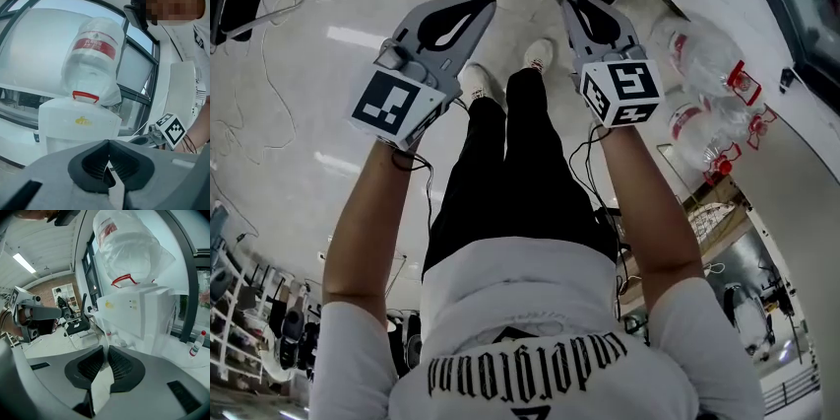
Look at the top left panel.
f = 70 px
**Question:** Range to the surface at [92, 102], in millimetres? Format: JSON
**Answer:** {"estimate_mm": 301}

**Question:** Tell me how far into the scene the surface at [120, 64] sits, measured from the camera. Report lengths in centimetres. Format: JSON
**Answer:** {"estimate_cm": 98}

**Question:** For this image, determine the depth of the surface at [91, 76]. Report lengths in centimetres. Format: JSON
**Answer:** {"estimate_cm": 26}

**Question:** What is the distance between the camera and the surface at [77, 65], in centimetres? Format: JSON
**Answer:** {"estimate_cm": 24}

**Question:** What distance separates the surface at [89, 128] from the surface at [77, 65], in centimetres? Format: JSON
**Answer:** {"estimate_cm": 23}

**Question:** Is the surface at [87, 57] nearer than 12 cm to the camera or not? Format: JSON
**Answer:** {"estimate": false}

